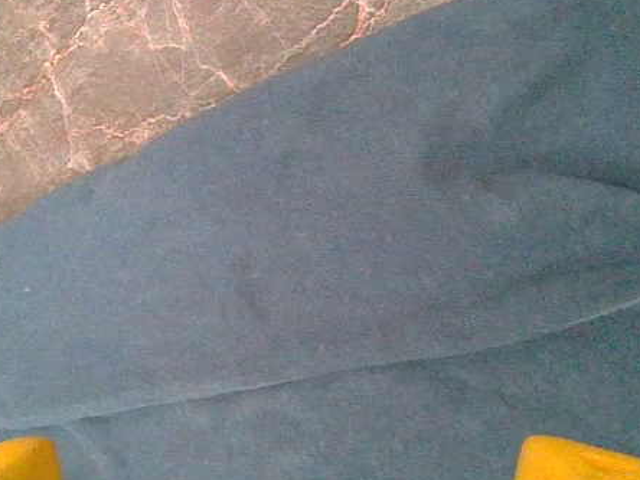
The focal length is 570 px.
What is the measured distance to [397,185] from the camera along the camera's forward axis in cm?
17.4

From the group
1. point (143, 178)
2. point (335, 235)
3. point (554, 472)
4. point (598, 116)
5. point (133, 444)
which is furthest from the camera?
point (133, 444)

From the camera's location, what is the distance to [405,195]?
0.569 ft

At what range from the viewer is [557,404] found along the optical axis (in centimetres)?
16.2

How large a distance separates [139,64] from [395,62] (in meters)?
0.101

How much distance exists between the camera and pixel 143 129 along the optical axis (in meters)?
0.214

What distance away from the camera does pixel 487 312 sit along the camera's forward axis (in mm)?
167

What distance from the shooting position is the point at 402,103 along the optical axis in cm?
17.0

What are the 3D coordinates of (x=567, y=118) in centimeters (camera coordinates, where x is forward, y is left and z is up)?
(15.3, -6.5, 3.2)

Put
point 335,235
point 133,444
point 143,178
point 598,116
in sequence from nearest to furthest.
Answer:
point 598,116, point 335,235, point 143,178, point 133,444

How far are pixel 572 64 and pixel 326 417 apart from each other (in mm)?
132

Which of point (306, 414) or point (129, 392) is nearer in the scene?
point (306, 414)

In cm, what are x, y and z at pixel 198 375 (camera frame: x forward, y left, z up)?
(21.7, 4.8, -5.3)

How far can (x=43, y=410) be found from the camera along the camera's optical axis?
25.8 centimetres

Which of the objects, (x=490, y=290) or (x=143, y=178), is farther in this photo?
(x=143, y=178)

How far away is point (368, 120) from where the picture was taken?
0.175 m

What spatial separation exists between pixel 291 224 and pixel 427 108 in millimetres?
58

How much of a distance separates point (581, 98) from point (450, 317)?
7.0 centimetres

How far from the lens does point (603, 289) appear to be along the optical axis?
15.3 centimetres

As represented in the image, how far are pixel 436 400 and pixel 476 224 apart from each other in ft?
0.185

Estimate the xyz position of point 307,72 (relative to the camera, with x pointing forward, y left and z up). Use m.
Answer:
(0.182, 0.004, 0.054)

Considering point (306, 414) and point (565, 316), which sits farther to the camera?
point (306, 414)

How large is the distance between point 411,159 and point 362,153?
0.016 m
